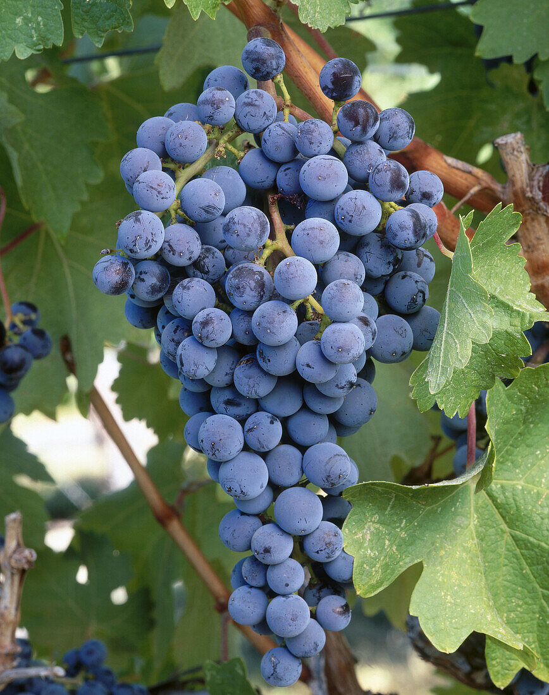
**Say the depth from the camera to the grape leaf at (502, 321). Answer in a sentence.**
The grape leaf at (502, 321) sits about 0.305 m away.

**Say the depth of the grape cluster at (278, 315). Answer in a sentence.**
The grape cluster at (278, 315) sits about 0.287 m away.

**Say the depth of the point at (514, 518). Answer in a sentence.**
The point at (514, 518) sits about 0.330 m away.

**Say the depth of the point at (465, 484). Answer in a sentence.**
The point at (465, 484) sits about 0.330 m away.

